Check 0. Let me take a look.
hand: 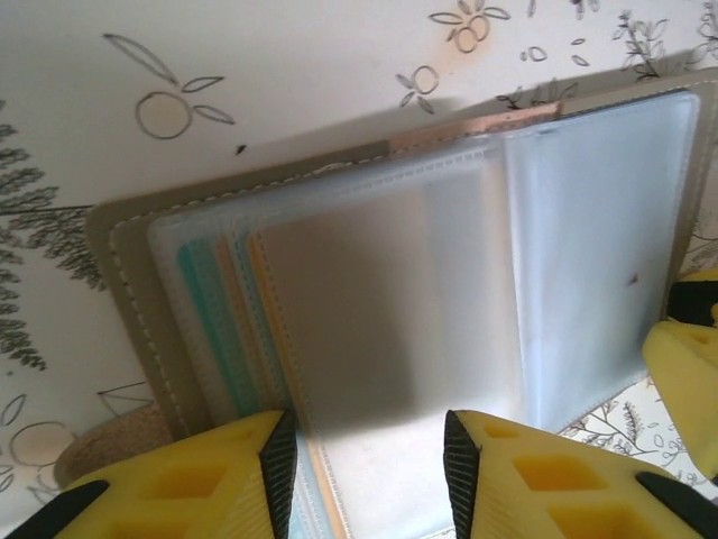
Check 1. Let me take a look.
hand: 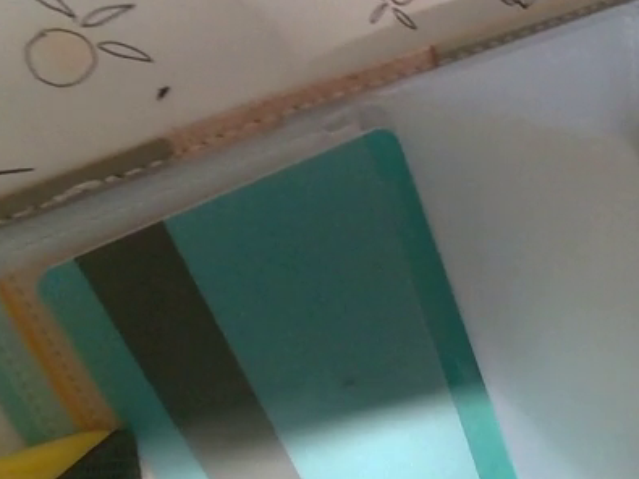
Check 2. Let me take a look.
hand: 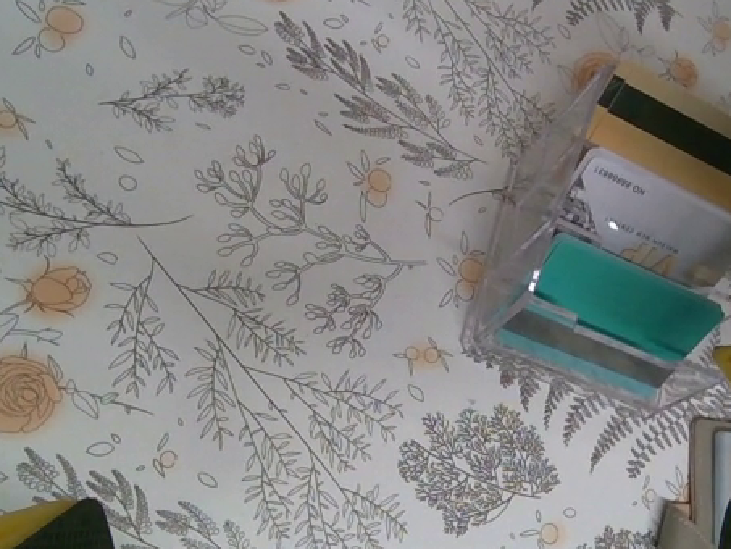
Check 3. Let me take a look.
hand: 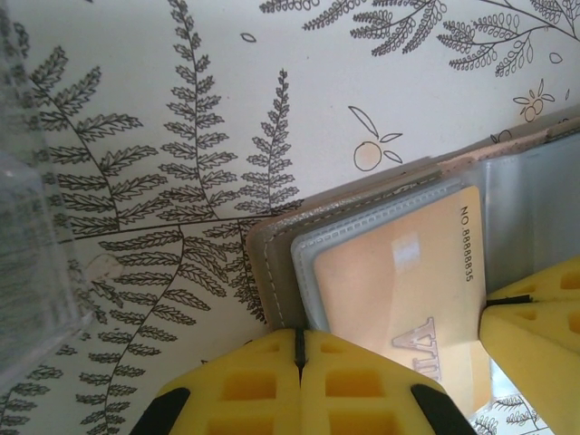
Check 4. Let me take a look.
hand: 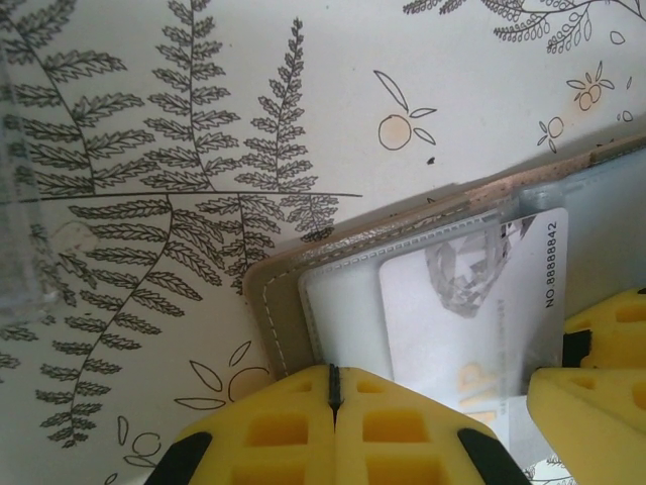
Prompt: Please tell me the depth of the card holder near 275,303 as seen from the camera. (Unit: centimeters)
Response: approximately 8.7 cm

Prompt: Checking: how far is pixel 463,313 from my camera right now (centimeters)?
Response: approximately 10.1 cm

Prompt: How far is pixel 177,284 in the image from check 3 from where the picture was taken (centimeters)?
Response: approximately 8.1 cm

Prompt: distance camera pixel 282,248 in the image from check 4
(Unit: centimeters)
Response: approximately 8.5 cm

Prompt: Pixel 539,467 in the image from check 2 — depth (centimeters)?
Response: approximately 27.4 cm

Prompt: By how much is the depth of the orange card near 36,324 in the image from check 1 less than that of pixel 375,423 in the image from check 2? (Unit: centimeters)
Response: 16.5 cm

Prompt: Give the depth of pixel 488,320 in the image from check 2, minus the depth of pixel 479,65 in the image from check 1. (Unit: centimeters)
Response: 16.4 cm

